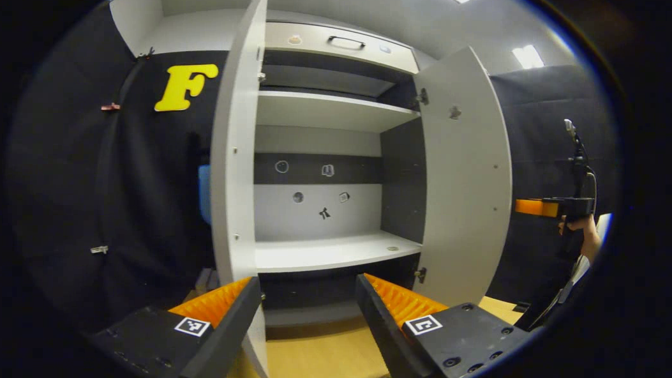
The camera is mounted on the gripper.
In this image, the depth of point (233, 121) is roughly 16.3 cm.
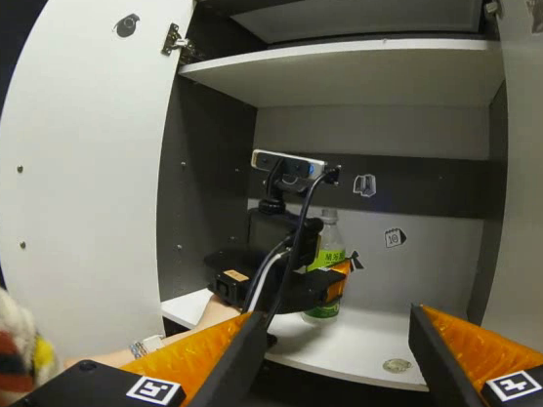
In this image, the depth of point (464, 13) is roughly 35.8 cm.
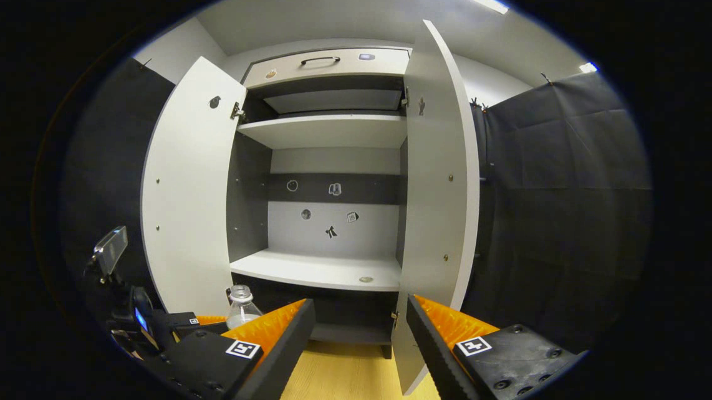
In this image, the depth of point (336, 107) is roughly 67.2 cm.
